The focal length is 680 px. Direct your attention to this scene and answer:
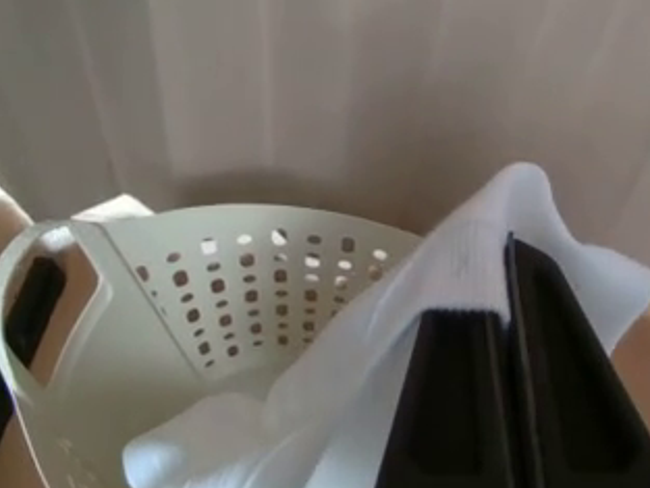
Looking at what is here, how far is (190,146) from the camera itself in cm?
85.6

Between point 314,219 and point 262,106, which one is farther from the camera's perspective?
point 262,106

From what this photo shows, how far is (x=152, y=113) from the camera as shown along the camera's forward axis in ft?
2.727

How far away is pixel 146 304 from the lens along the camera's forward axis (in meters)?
0.684

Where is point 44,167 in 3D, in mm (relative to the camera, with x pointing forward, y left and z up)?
(932, 347, 95)

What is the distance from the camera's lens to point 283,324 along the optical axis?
816mm

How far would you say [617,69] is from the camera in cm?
66.5

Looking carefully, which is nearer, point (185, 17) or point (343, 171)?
point (185, 17)

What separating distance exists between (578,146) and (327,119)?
0.294 m

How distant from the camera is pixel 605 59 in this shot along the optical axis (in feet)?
2.164

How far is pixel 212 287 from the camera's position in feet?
2.416

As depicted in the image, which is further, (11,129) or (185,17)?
(11,129)

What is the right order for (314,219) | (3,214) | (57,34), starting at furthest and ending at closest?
1. (3,214)
2. (57,34)
3. (314,219)

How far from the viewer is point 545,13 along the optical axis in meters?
0.635

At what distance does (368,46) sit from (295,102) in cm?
12.4

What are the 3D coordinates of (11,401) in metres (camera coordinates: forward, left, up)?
(0.861, 0.366, -0.189)

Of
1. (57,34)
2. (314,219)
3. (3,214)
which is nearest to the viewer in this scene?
(314,219)

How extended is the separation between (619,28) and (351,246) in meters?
0.341

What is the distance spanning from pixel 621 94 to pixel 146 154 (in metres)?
0.579

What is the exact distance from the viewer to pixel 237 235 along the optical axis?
687 millimetres

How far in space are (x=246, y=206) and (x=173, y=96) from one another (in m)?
0.201

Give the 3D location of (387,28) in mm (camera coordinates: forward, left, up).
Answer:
(683, -65, 214)

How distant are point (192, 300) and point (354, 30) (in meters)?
0.320
